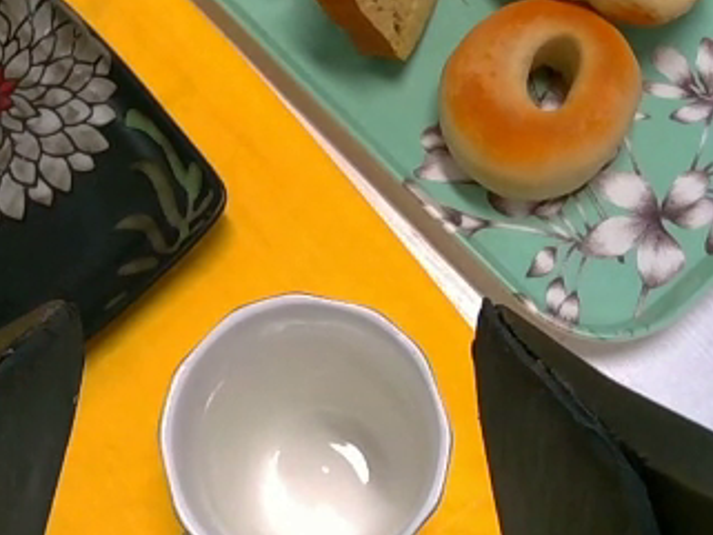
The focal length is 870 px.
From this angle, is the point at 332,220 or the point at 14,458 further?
the point at 332,220

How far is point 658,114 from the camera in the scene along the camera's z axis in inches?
15.93

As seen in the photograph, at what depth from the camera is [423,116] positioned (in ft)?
1.343

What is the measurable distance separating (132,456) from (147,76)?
18.2cm

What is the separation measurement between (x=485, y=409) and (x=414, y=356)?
110mm

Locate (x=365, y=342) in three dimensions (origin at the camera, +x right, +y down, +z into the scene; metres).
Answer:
(0.002, 0.023, 0.271)

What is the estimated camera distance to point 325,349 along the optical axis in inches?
11.10

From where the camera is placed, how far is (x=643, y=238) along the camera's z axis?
38.4 cm

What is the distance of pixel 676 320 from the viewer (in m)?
0.373

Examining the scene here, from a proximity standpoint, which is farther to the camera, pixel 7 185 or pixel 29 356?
pixel 7 185

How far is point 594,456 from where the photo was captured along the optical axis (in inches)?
3.69

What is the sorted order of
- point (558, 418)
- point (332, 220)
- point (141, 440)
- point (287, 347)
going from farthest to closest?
point (332, 220) > point (141, 440) > point (287, 347) > point (558, 418)

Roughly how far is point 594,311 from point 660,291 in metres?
0.030

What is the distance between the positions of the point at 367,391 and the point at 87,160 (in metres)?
0.185

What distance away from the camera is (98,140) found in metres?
0.399

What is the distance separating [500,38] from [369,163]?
79 millimetres

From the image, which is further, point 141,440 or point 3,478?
point 141,440

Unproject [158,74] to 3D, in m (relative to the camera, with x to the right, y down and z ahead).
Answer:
(-0.097, -0.094, 0.417)

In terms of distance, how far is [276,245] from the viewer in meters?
0.383

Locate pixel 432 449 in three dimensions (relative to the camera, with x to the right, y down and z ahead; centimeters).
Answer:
(2.1, 5.1, 24.8)

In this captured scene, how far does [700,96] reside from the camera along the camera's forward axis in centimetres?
40.7

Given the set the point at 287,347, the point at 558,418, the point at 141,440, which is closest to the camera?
the point at 558,418

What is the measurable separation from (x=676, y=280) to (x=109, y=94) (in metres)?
0.267
